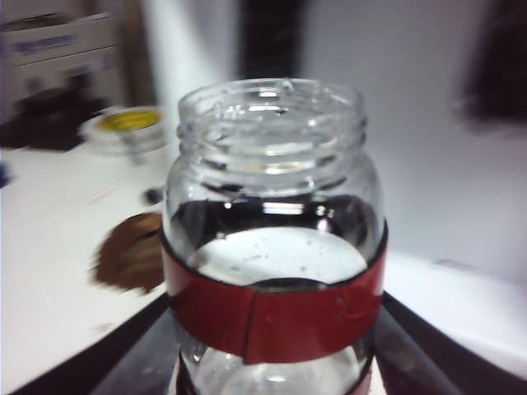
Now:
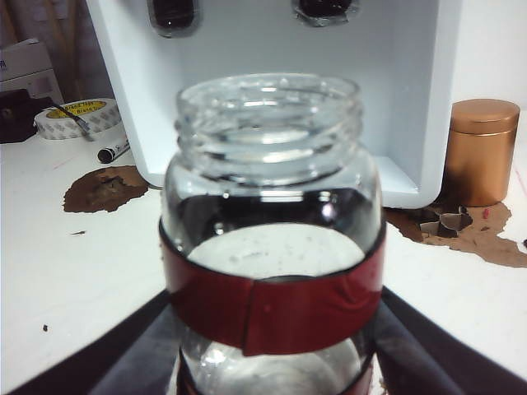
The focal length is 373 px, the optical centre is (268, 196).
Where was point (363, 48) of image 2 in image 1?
[513, 170]
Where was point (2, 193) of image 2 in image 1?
[32, 229]
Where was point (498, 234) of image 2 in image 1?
out of view
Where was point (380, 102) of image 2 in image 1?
[516, 234]
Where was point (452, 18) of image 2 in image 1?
out of view
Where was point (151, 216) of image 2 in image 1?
hidden
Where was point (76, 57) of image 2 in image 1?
[137, 38]
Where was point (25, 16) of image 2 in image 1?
out of view
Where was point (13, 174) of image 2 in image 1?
[48, 201]
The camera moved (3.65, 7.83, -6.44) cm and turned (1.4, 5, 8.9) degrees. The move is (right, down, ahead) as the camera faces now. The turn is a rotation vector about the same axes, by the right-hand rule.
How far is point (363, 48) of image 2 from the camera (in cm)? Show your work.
Same point in image 1: (513, 170)
Lens distortion: small
Corrected for the turn = (513, 170) rotated by (-1.4, -5, -8.9) degrees = (463, 147)
Parallax in x = 463 - 363 = 100 px
Pixels from centre = 463 - 268 = 195 px
Depth = (focal length * move right - pixels from centre * move ahead) / parallax = (373 * 3.65 - 195 * (-6.44)) / 100 = (1361.45 - (-1255.8)) / 100 = 2617.25 / 100 = 26.2 cm
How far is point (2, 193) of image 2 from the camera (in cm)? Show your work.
Same point in image 1: (32, 229)
Lens distortion: small
Corrected for the turn = (32, 229) rotated by (-1.4, -5, -8.9) degrees = (-8, 282)
Parallax in y = 282 - 193 = 89 px
Pixels from centre = 282 - 196 = 86 px
Depth = (focal length * move down - pixels from centre * move ahead) / parallax = (373 * 7.83 - 86 * (-6.44)) / 89 = (2920.59 - (-553.84)) / 89 = 3474.43 / 89 = 39.0 cm
